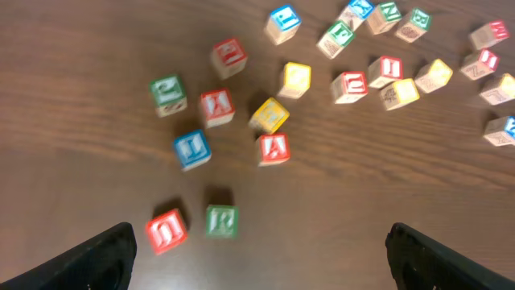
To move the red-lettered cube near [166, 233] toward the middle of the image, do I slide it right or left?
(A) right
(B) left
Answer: (A) right
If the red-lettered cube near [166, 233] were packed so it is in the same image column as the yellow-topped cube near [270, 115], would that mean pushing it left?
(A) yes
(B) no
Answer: (B) no
